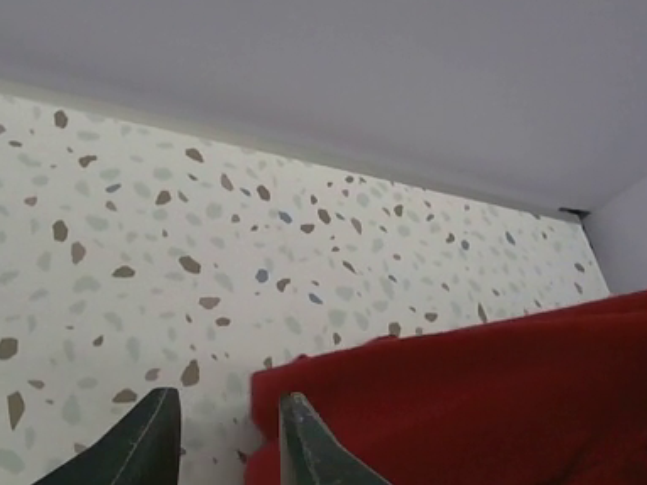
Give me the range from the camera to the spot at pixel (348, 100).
712 millimeters
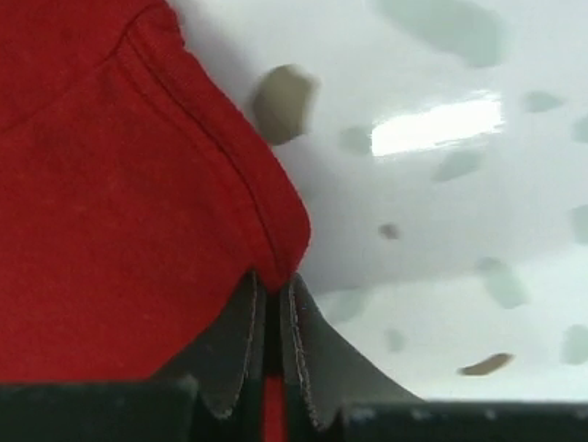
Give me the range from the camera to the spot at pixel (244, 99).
128 millimeters
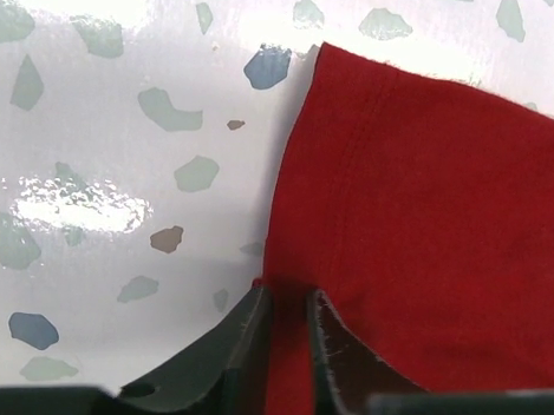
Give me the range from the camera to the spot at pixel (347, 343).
95 millimeters
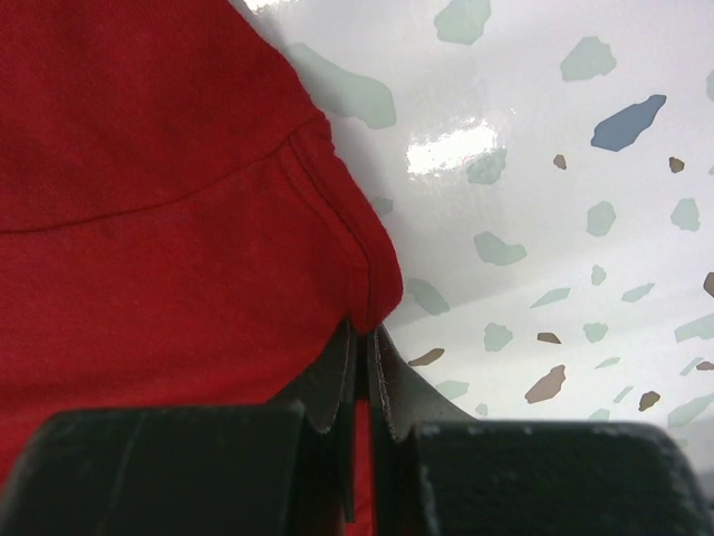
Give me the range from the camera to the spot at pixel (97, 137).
110 millimeters
